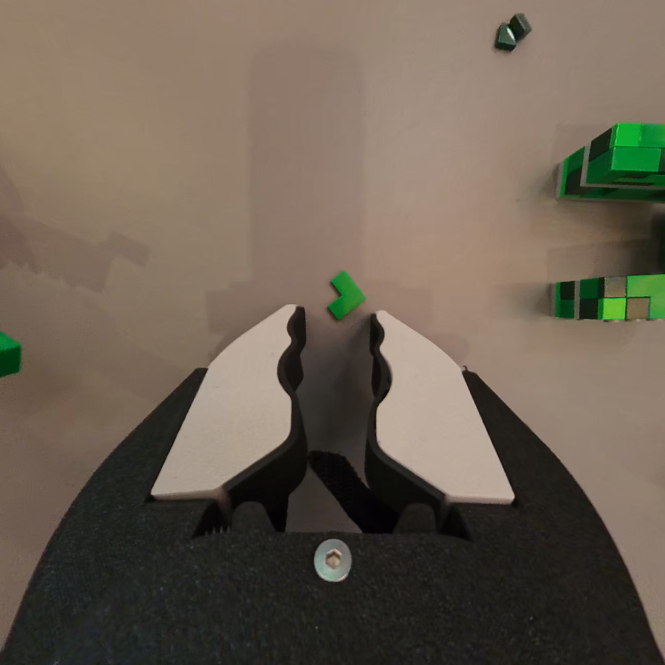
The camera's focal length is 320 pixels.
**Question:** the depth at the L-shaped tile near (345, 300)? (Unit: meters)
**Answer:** 0.144 m

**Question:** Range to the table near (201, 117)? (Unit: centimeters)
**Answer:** 13.8 cm

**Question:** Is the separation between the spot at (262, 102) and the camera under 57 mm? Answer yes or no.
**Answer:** No

